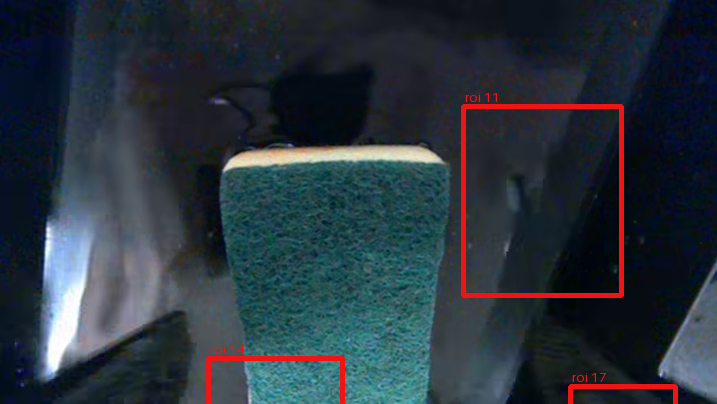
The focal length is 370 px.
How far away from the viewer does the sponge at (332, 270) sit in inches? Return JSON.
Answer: {"result_in": 3.4}
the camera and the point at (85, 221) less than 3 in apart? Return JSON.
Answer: {"result": false}
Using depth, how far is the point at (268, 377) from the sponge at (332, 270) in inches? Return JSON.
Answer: {"result_in": 1.4}
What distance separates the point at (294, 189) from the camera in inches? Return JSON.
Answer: {"result_in": 3.2}
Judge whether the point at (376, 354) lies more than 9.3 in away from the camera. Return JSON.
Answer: {"result": false}
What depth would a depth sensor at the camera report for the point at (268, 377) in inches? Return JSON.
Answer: {"result_in": 3.8}
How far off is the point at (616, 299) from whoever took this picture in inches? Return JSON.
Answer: {"result_in": 4.6}
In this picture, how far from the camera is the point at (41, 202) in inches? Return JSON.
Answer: {"result_in": 4.3}
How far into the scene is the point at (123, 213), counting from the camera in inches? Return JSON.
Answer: {"result_in": 4.5}
